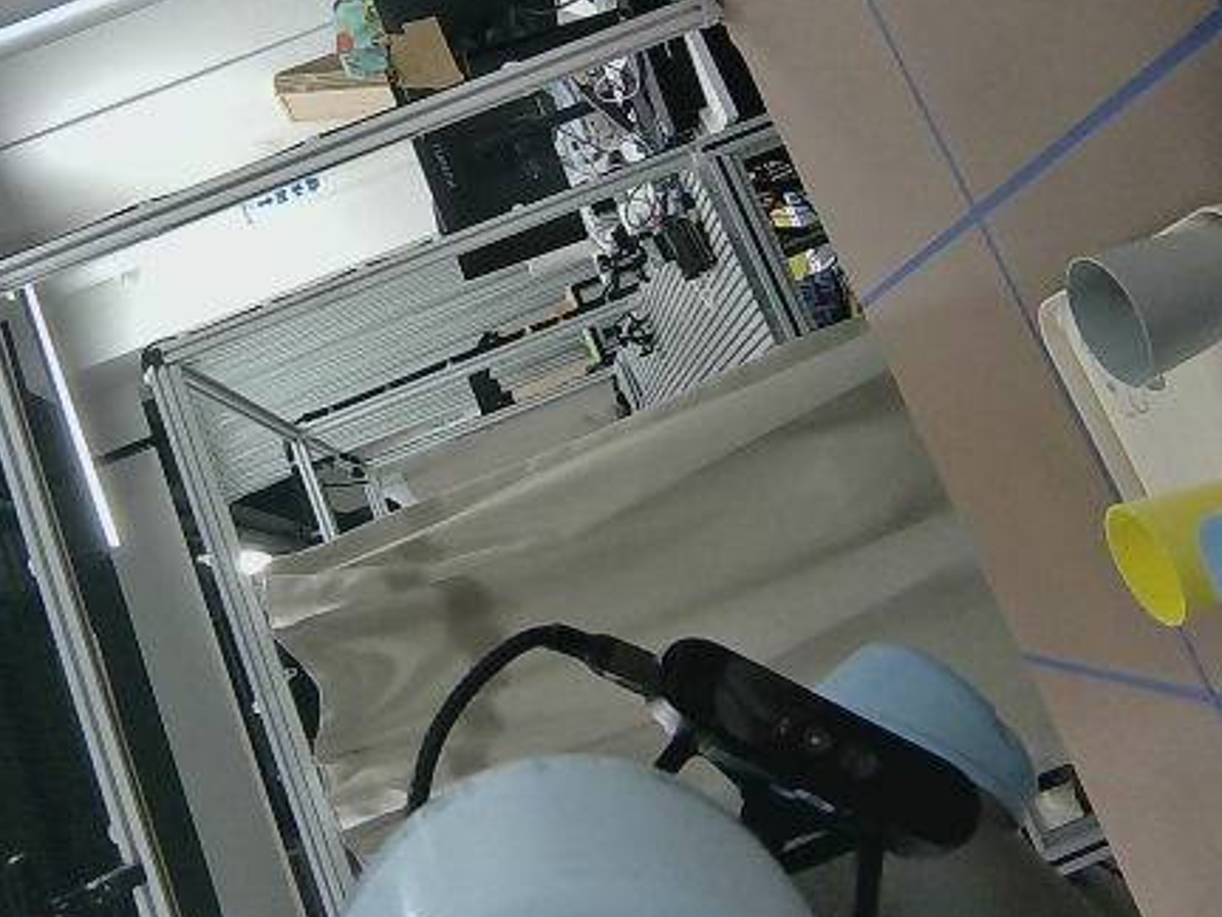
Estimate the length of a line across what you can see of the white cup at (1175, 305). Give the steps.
True span ≈ 6.4 cm
Opposite edges: (1143, 242), (1198, 351)
Span in pixels = √((1198 − 1143)² + (351 − 242)²) = 122 px
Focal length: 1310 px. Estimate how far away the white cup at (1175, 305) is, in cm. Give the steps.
Distance from the camera = focal length × true span / span in pixels = 1310 × 6.4 / 122 = 68.7 cm
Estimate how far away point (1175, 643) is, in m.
0.997
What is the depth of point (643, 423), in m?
2.007
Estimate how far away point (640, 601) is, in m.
1.969
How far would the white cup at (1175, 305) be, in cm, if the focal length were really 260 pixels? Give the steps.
Distance from the camera = focal length × true span / span in pixels = 260 × 6.4 / 122 = 13.6 cm
